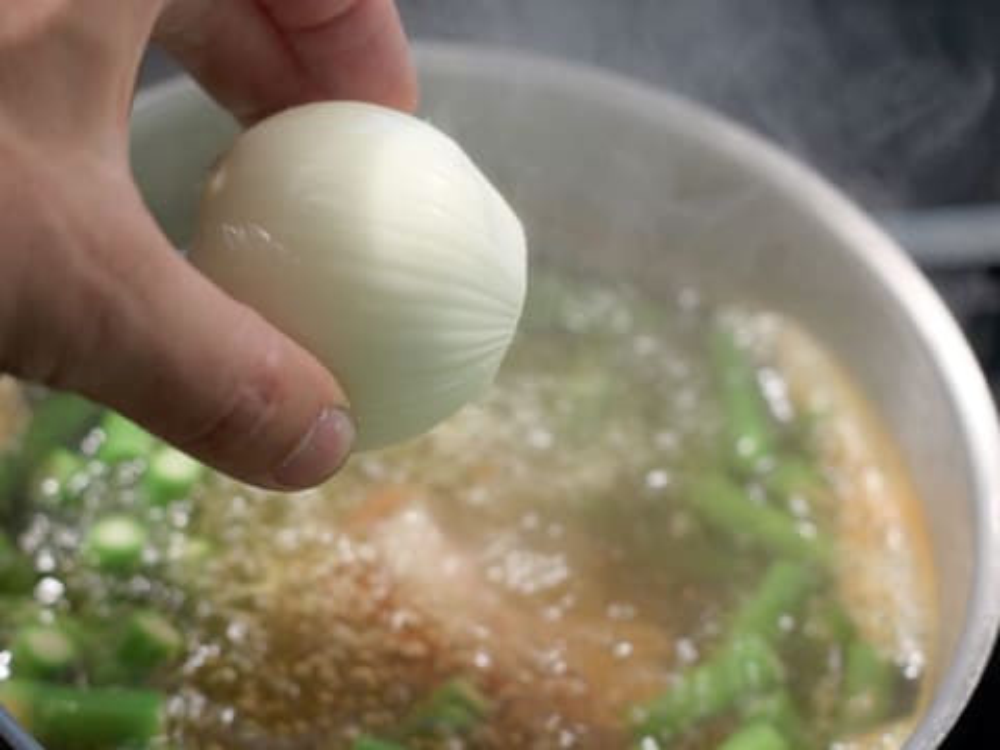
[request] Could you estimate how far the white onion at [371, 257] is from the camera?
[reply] 14.2 in
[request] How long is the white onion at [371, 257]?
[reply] 2.4 in
